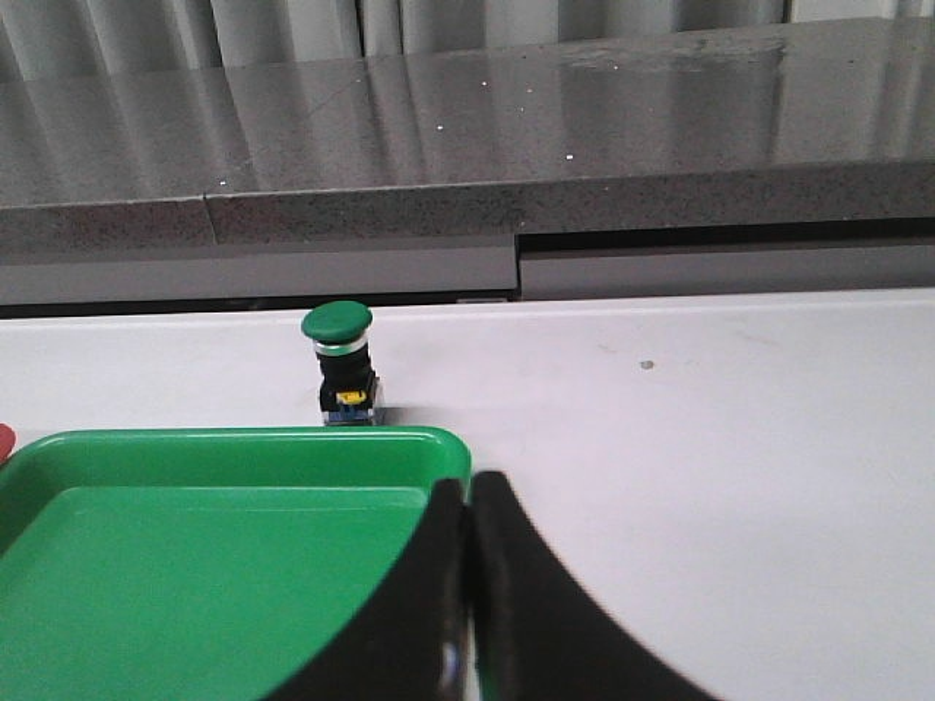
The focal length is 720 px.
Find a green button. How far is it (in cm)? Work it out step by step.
Location: (336, 322)
Edges: (303, 328), (372, 315)
Size in pixels = √((372 - 303)² + (328 - 315)²) = 70 px
Physical size ≈ 3.7 cm
Distance = focal length · physical size / size in pixels = 720 · 3.7 / 70 = 38.1 cm
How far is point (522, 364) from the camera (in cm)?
47.8
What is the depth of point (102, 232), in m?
0.551
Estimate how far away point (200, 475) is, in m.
0.395
